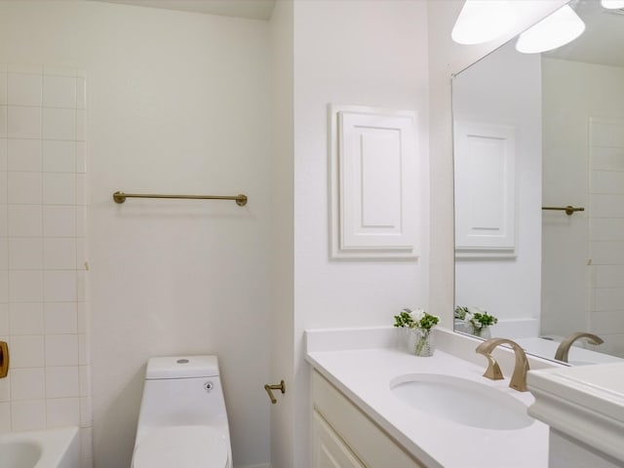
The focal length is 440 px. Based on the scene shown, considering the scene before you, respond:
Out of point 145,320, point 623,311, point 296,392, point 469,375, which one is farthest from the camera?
point 145,320

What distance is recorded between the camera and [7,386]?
205cm

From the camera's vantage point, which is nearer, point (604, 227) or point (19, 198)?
point (604, 227)

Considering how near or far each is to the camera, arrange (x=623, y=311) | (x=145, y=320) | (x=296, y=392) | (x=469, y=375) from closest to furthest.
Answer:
1. (x=623, y=311)
2. (x=469, y=375)
3. (x=296, y=392)
4. (x=145, y=320)

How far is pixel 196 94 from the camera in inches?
91.3

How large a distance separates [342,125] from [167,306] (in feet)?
4.21

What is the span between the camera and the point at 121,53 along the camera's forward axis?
2.21 m

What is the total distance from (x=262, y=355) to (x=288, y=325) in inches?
22.2

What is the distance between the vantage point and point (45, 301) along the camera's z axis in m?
2.09

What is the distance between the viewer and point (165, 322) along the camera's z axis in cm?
226

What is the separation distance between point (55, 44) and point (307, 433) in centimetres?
216

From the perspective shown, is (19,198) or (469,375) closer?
(469,375)

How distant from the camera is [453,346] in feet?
5.71

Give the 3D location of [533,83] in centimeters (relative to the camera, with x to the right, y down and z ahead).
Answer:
(70, -48, 139)

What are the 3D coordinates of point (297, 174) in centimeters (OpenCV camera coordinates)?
(-6, -25, 181)

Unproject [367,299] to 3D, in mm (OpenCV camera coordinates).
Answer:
(235, 281, 1869)

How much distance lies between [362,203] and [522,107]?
69 centimetres

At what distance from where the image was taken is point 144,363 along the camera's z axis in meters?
2.22

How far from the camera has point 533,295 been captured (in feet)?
4.54

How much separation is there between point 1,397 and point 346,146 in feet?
6.43

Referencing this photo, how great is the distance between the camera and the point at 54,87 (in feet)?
6.90

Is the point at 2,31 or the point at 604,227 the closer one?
the point at 604,227

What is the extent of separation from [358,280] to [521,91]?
3.04 ft
